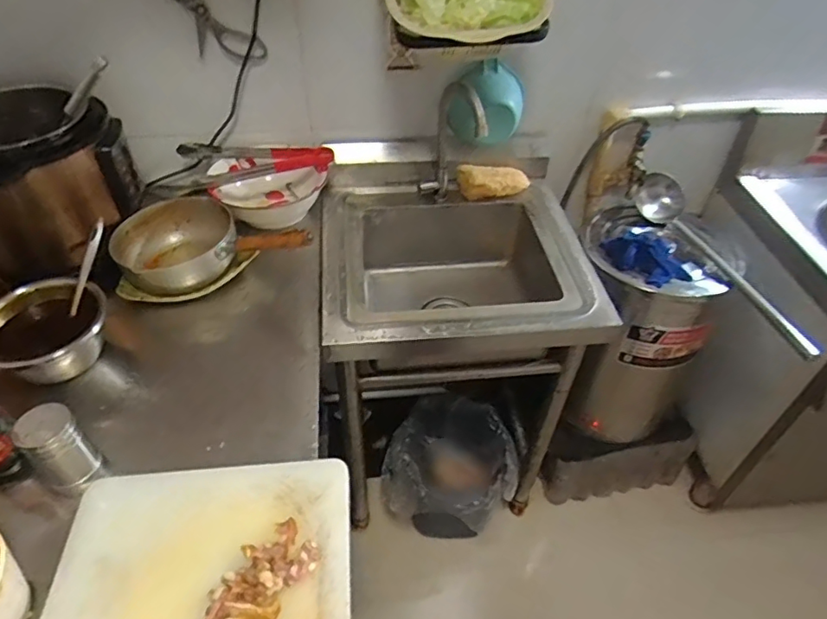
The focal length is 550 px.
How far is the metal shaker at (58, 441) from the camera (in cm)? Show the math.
Edge pixels: (28, 410), (84, 488)
Actual size ≈ 11.7 cm
Apparent size = √((84 - 28)² + (488 - 410)²) = 96 px
Depth = focal length · actual size / apparent size = 550 · 11.7 / 96 = 67.0 cm
